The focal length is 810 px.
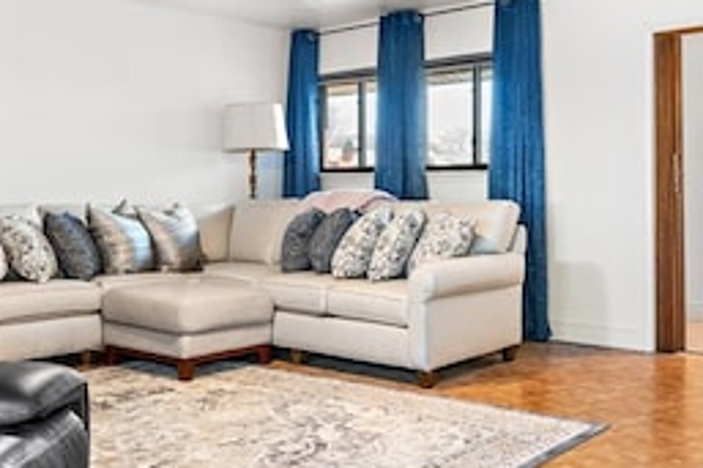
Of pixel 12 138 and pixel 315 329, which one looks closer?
pixel 315 329

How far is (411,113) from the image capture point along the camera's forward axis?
599cm

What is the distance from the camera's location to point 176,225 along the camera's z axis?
5.84 m

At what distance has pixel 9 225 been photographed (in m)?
5.17

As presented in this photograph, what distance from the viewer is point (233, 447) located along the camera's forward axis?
3.41 metres

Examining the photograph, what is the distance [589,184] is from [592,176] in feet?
0.19

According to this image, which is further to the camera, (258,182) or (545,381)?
(258,182)

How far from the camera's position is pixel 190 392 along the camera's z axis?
435cm

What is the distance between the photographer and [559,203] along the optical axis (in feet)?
17.2

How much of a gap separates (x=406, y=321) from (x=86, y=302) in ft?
6.28

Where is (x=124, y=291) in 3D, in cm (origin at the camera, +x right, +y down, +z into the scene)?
(-120, 30, 496)

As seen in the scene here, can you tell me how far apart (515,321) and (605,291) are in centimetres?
72

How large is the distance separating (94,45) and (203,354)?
258cm

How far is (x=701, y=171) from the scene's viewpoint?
224 inches

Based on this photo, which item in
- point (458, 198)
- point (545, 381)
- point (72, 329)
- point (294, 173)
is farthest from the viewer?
point (294, 173)

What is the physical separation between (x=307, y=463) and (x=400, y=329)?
127cm

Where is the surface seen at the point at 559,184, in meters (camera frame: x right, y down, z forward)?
(1.38, -0.32, 5.22)

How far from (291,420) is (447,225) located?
4.93 feet

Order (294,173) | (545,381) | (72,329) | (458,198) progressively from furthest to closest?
1. (294,173)
2. (458,198)
3. (72,329)
4. (545,381)

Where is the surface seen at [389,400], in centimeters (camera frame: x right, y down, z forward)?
(21, 78, 396)

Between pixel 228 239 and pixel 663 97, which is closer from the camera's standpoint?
pixel 663 97

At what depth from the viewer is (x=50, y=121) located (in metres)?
5.93

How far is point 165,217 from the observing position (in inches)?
230
